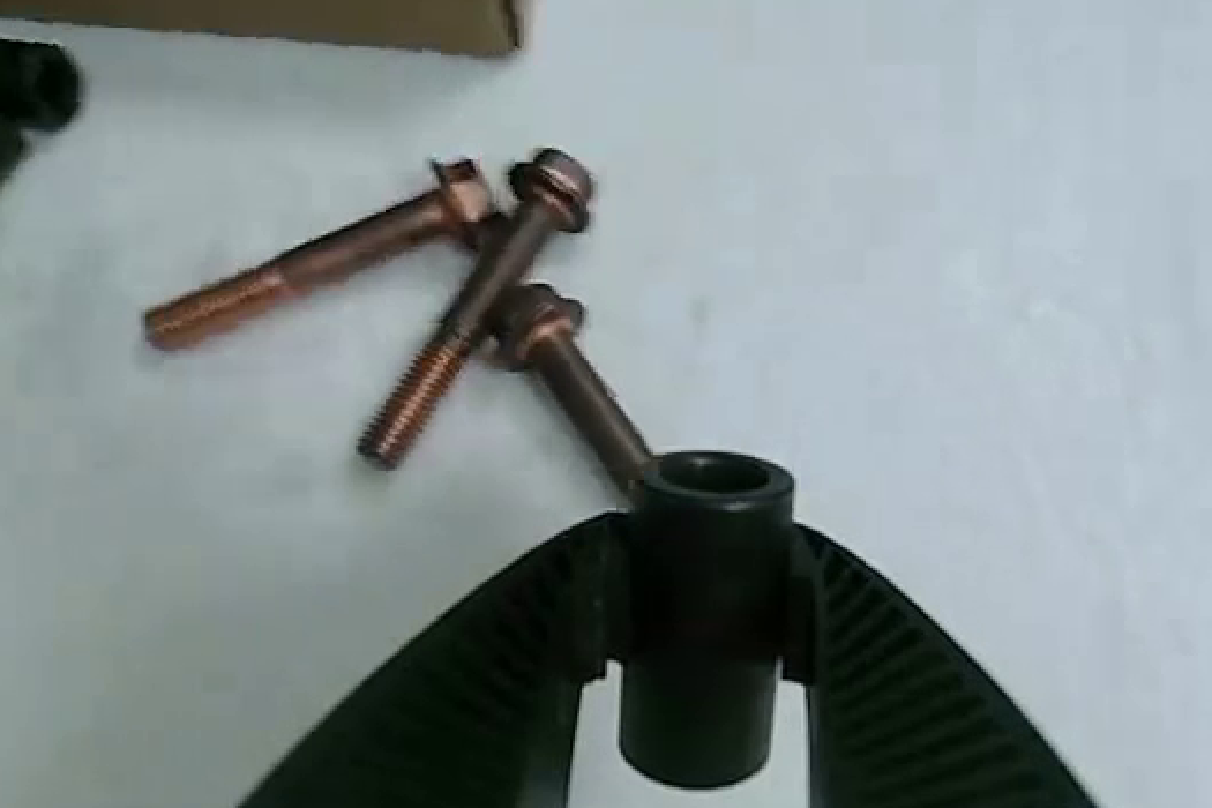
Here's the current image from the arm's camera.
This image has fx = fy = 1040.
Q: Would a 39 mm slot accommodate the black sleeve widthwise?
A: Yes.
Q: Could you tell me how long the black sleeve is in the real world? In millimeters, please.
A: 43 mm.
